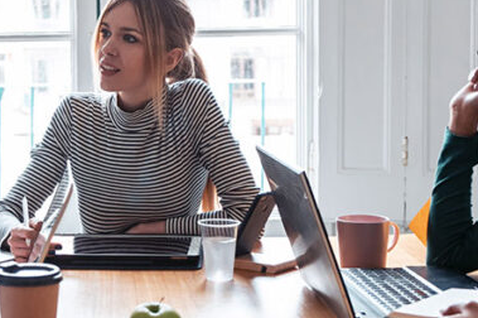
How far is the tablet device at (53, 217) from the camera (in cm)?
190.6
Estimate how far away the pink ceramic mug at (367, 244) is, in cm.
197.1
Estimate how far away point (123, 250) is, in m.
2.037
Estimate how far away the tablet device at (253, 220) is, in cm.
202.5
